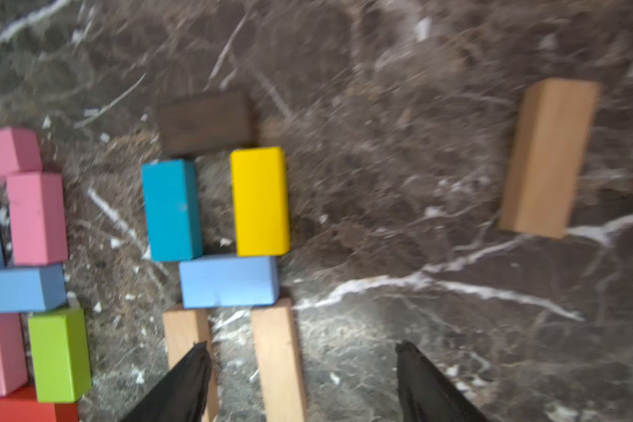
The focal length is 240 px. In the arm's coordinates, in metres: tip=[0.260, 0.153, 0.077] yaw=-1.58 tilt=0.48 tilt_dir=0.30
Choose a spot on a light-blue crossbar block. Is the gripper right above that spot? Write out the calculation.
Light-blue crossbar block: at (223, 280)
Spot straight below the gripper: (319, 299)
Offset right in the picture ~ -0.060 m
Offset up in the picture ~ 0.013 m
Picture right, in the arm's axes = (cos(yaw), sin(yaw)) = (cos(-1.58), sin(-1.58)) = (-0.009, -1.000)
Picture up, in the arm's axes = (-sin(yaw), cos(yaw)) = (1.000, -0.009)
Move = offset right * picture right + offset up * picture up = -0.060 * (-0.009, -1.000) + 0.013 * (1.000, -0.009) = (0.014, 0.060) m
Goal = tip + move = (0.260, 0.153) + (0.014, 0.060) = (0.274, 0.213) m
Length of the move = sqrt(0.014**2 + 0.060**2) = 0.062 m
Lined up (within 0.02 m)? 0.062 >= 0.02, so no
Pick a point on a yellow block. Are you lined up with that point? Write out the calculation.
Yellow block: at (260, 195)
Spot straight below the gripper: (319, 299)
Offset right in the picture ~ -0.035 m
Offset up in the picture ~ 0.063 m
Picture right, in the arm's axes = (cos(yaw), sin(yaw)) = (cos(-1.58), sin(-1.58)) = (-0.009, -1.000)
Picture up, in the arm's axes = (-sin(yaw), cos(yaw)) = (1.000, -0.009)
Move = offset right * picture right + offset up * picture up = -0.035 * (-0.009, -1.000) + 0.063 * (1.000, -0.009) = (0.063, 0.034) m
Goal = tip + move = (0.260, 0.153) + (0.063, 0.034) = (0.323, 0.187) m
Length of the move = sqrt(0.063**2 + 0.034**2) = 0.072 m
Lined up (within 0.02 m)? 0.072 >= 0.02, so no
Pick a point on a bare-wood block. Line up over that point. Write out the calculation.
Bare-wood block: at (187, 330)
Spot straight below the gripper: (319, 299)
Offset right in the picture ~ -0.087 m
Offset up in the picture ~ -0.020 m
Picture right, in the arm's axes = (cos(yaw), sin(yaw)) = (cos(-1.58), sin(-1.58)) = (-0.009, -1.000)
Picture up, in the arm's axes = (-sin(yaw), cos(yaw)) = (1.000, -0.009)
Move = offset right * picture right + offset up * picture up = -0.087 * (-0.009, -1.000) + (-0.020) * (1.000, -0.009) = (-0.019, 0.087) m
Goal = tip + move = (0.260, 0.153) + (-0.019, 0.087) = (0.241, 0.240) m
Length of the move = sqrt((-0.019)**2 + 0.087**2) = 0.089 m
Lined up before moving (within 0.02 m)? 0.089 >= 0.02, so no
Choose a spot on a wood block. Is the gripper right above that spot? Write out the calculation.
Wood block: at (557, 107)
Spot straight below the gripper: (319, 299)
Offset right in the picture ~ 0.123 m
Offset up in the picture ~ 0.104 m
Picture right, in the arm's axes = (cos(yaw), sin(yaw)) = (cos(-1.58), sin(-1.58)) = (-0.009, -1.000)
Picture up, in the arm's axes = (-sin(yaw), cos(yaw)) = (1.000, -0.009)
Move = offset right * picture right + offset up * picture up = 0.123 * (-0.009, -1.000) + 0.104 * (1.000, -0.009) = (0.103, -0.124) m
Goal = tip + move = (0.260, 0.153) + (0.103, -0.124) = (0.363, 0.029) m
Length of the move = sqrt(0.103**2 + (-0.124)**2) = 0.161 m
Lined up (within 0.02 m)? 0.161 >= 0.02, so no
